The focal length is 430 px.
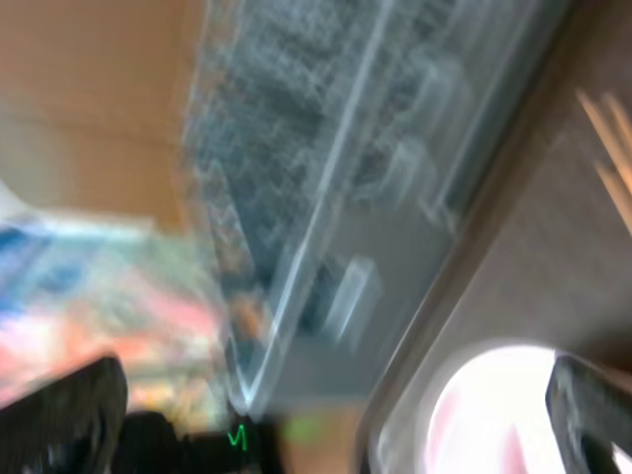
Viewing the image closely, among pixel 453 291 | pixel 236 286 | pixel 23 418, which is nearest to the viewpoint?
pixel 23 418

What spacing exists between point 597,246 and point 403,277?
10.9 centimetres

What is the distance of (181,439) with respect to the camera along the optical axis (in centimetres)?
49.5

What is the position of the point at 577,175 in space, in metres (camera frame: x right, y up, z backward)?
(0.117, 0.027, -0.186)

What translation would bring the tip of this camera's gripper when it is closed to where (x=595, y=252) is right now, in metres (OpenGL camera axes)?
(0.116, 0.028, -0.081)

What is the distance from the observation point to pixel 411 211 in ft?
0.777

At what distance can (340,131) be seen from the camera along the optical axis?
0.653 ft

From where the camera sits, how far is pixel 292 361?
27.0cm

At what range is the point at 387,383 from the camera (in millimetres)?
289

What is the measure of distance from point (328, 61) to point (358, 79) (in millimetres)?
217

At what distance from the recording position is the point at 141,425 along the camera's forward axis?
0.486 m

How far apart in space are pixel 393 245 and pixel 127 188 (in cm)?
72.3

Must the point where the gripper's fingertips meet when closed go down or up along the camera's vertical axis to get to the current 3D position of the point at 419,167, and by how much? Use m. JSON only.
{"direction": "up", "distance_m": 0.071}

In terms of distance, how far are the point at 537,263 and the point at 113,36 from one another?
2.433 ft

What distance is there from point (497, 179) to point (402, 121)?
2.45 inches

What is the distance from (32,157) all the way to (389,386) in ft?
2.474

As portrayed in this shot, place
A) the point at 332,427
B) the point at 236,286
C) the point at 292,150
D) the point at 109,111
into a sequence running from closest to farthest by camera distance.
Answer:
the point at 332,427
the point at 236,286
the point at 292,150
the point at 109,111

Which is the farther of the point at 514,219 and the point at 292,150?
the point at 292,150

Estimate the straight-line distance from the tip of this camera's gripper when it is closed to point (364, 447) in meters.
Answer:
0.243

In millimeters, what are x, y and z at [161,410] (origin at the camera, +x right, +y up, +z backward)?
(-188, -211, -526)

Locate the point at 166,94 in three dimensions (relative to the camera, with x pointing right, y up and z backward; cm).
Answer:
(-26.5, 25.5, -76.7)

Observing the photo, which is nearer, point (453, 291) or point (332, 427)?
point (453, 291)

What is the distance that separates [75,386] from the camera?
0.259ft

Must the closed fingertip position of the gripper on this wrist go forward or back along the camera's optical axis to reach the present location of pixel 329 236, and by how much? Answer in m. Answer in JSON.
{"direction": "forward", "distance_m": 0.132}

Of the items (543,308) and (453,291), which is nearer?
(543,308)

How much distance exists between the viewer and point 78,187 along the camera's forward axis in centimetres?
80.3

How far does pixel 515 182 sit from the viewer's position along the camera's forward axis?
21.4 cm
